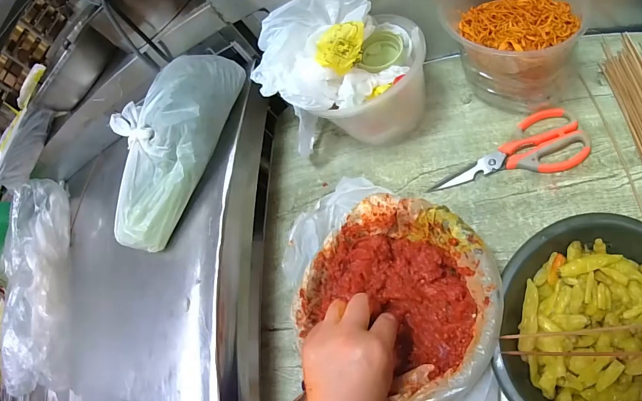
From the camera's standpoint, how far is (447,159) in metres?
0.464

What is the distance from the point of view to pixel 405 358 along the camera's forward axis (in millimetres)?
355

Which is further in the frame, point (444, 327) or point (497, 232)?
point (497, 232)

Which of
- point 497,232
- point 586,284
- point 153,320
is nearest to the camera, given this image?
point 586,284

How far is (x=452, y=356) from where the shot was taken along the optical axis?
317mm

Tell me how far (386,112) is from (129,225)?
0.346m

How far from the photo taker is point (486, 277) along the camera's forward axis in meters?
0.313

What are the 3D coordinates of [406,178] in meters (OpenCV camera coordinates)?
(0.107, -0.029, 0.480)

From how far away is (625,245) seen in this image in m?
0.284

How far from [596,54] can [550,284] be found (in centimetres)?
36.6

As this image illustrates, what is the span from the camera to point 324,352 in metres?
0.308

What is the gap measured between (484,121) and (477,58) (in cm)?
9.7

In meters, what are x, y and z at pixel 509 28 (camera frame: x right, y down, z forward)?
(0.194, -0.200, 0.360)

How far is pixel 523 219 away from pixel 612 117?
0.192 metres

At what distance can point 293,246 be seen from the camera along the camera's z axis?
470 mm

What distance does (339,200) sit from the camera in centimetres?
47.1

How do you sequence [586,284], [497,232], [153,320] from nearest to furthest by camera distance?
[586,284]
[497,232]
[153,320]

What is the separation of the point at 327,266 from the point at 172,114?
269 mm

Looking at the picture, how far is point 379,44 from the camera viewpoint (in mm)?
484

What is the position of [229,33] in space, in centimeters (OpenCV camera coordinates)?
(-14.7, -25.0, 53.0)

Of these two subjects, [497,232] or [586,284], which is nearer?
[586,284]

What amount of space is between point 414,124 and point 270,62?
0.207 metres
